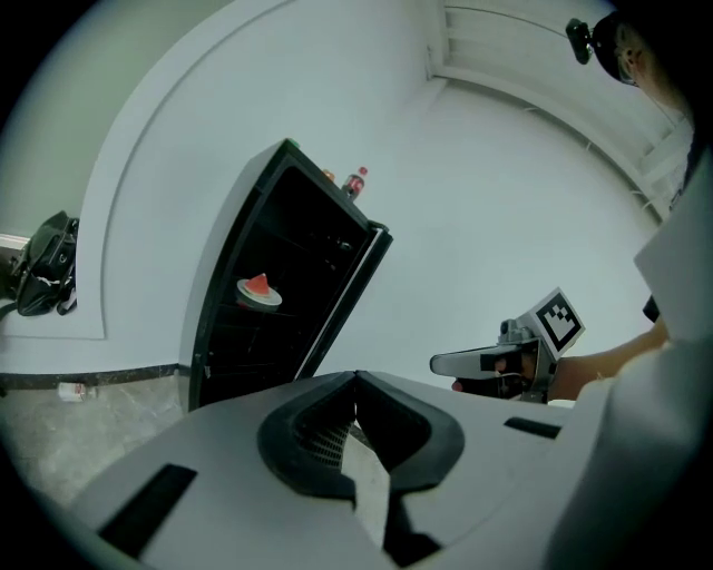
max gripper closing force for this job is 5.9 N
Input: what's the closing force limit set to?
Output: the closing force limit is 5.9 N.
Input: Which object, point (499, 351) or point (301, 354), has more distance to the camera? Return JSON.
Output: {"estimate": "point (301, 354)"}
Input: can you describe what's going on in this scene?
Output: a gripper with black fingers is in the foreground, facing a dark open cabinet or small fridge against a white wall. there's a red wedge on a pale round dish inside it, and a person on the right is holding another device with a square black and white marker. a black bag sits off to the left.
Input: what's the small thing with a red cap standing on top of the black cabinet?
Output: it looks like a bottle of soda with a red label.
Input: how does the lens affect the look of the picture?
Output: it's a wide fisheye-style view, with curved lines and dark corners.
Input: Quick sanity check: the red watermelon slice at (259, 291) more than 40 cm out from the camera? Return JSON.
Output: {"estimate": true}
